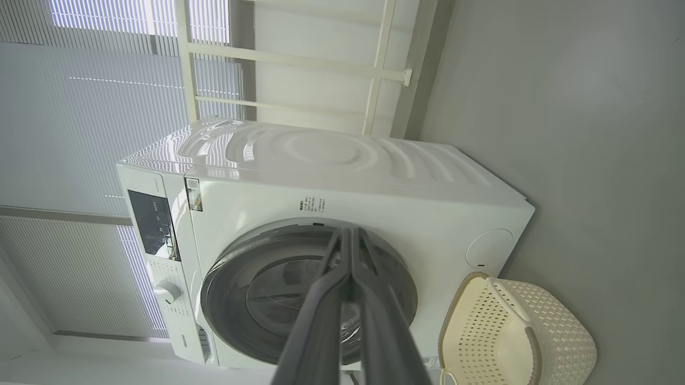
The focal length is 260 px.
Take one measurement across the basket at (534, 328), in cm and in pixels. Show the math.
Physical size ≈ 25.5 cm
Endpoints: (442, 328), (585, 328)
Apparent size = 585 - 442 = 143 px
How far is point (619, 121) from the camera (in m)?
0.378
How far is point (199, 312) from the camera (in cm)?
60.7
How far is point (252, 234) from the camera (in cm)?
47.2
